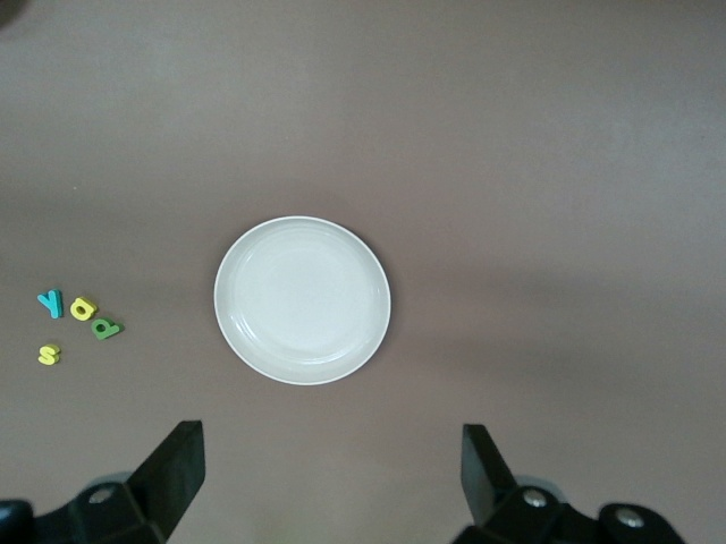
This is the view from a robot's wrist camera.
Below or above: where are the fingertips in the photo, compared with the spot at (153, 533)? above
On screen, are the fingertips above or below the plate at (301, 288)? below
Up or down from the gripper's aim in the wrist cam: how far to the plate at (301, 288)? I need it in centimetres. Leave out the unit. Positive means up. +0.3
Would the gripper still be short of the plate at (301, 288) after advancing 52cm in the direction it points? no
